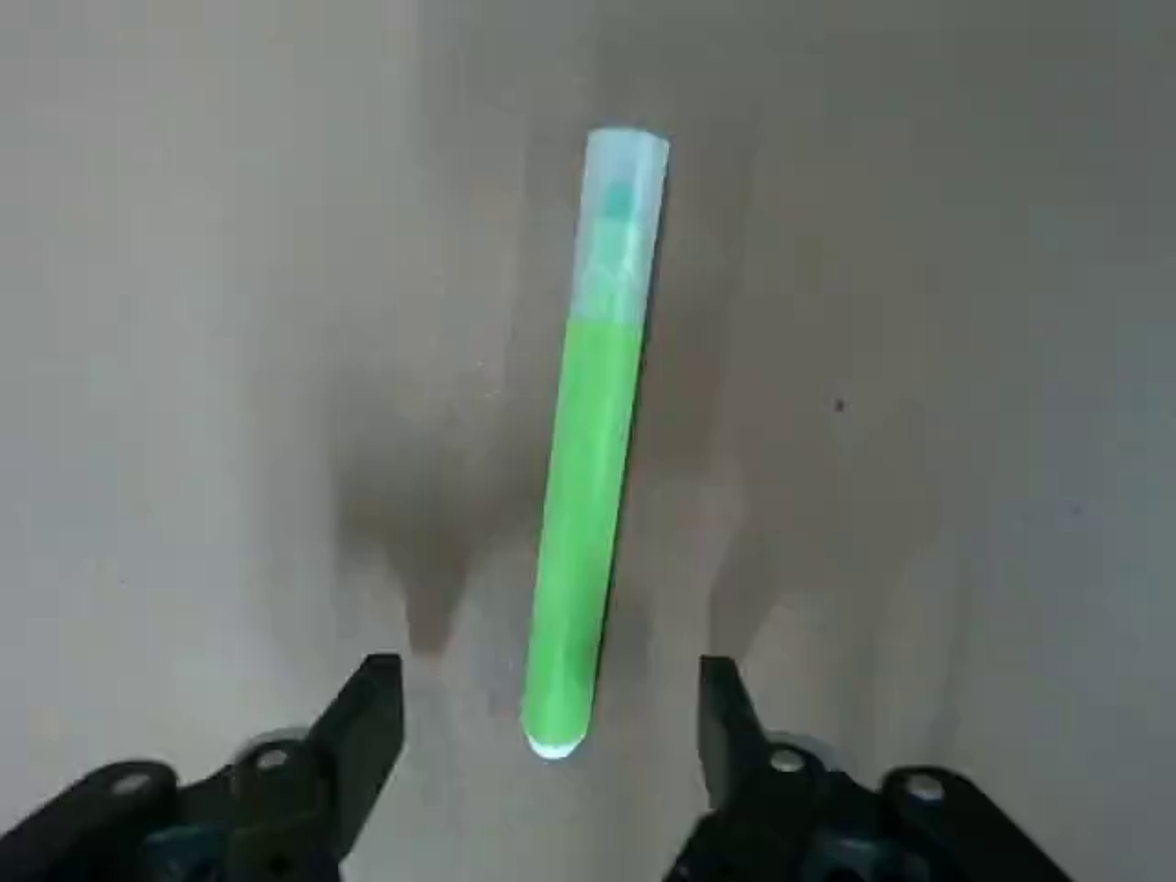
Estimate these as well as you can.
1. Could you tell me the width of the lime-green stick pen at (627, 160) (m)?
0.015 m
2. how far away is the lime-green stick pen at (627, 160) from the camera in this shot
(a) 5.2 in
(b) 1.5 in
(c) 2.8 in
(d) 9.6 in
(a) 5.2 in
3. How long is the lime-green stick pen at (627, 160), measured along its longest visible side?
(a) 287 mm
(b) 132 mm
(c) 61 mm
(b) 132 mm
